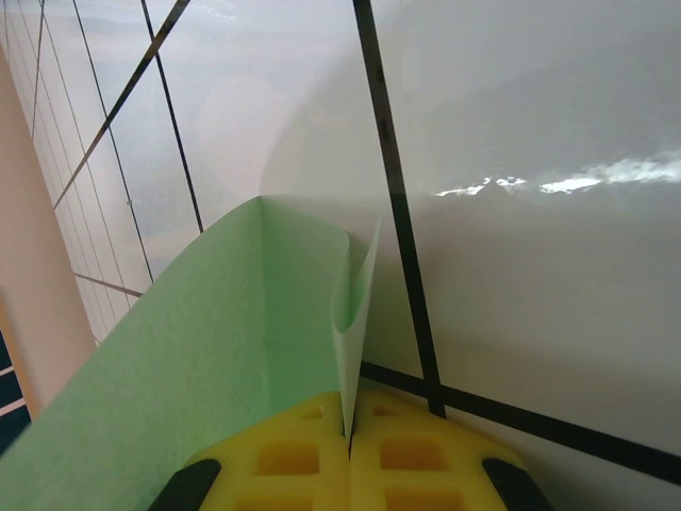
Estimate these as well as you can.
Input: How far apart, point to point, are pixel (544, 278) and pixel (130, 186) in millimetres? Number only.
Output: 217
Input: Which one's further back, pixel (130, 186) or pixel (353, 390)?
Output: pixel (130, 186)
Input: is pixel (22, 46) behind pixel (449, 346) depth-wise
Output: yes
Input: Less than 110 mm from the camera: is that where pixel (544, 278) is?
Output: yes
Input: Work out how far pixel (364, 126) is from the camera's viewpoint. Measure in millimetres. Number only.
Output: 74
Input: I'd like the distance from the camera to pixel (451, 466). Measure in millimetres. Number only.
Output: 62
